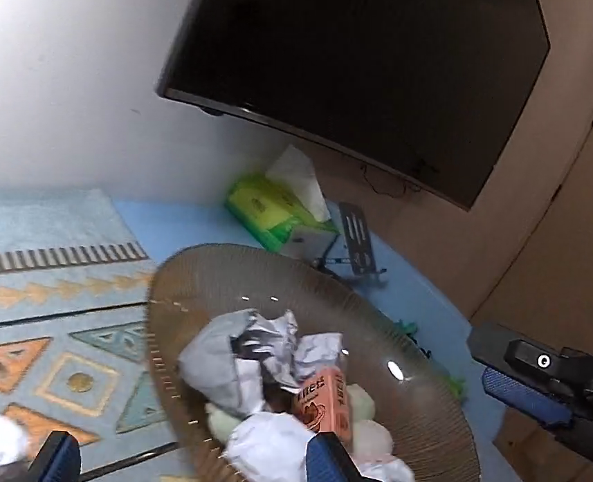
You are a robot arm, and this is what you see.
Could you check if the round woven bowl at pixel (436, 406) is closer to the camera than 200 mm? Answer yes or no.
No.

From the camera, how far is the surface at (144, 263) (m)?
The surface at (144, 263) lies at roughly 0.390 m from the camera.

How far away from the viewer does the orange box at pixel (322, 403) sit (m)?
In this image, the depth of the orange box at pixel (322, 403) is roughly 0.273 m.

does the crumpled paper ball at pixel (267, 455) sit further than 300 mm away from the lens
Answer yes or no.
No.

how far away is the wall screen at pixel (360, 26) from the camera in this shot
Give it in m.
Looking through the camera, the wall screen at pixel (360, 26) is about 0.438 m away.

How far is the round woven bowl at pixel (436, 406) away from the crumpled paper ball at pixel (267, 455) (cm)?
The distance from the round woven bowl at pixel (436, 406) to the crumpled paper ball at pixel (267, 455) is 18.2 cm.

